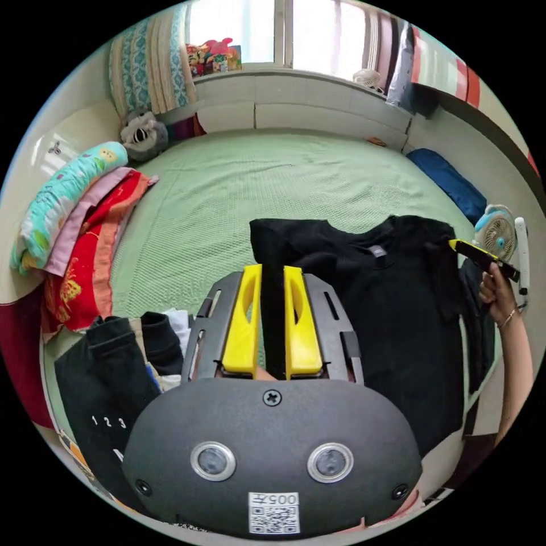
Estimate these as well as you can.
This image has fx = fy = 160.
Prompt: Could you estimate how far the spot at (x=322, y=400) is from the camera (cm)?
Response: ~4.5 cm

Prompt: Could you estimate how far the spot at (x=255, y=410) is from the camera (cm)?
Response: ~4.3 cm

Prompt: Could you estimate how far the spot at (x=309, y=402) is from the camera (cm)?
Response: ~4.5 cm

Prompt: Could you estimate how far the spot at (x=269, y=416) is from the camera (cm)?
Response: ~4.1 cm

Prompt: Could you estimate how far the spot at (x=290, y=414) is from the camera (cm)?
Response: ~4.2 cm

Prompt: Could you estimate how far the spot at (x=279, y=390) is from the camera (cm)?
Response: ~4.9 cm

